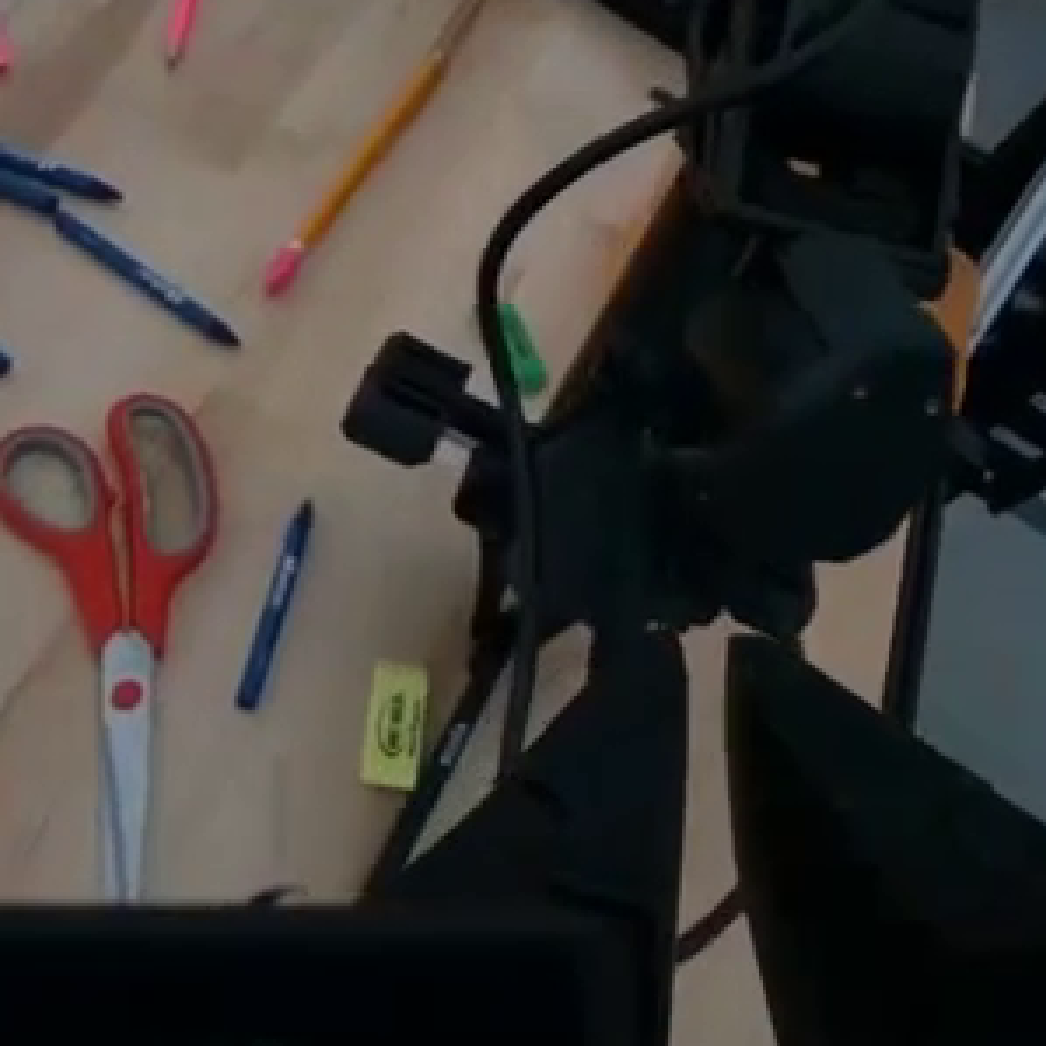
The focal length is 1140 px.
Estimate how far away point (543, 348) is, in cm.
55.3
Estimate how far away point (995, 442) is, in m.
0.87
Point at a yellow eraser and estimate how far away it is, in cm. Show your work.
Location: (397, 683)
Endpoints: (388, 785), (403, 667)
Span in the image = √((403 - 388)² + (785 - 667)²) = 119 px
Real span ≈ 4.5 cm
Depth = focal length · real span / span in the image = 1140 · 4.5 / 119 = 43.1 cm
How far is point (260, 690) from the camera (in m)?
0.42
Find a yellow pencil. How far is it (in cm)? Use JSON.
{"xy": [428, 78], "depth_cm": 59.7}
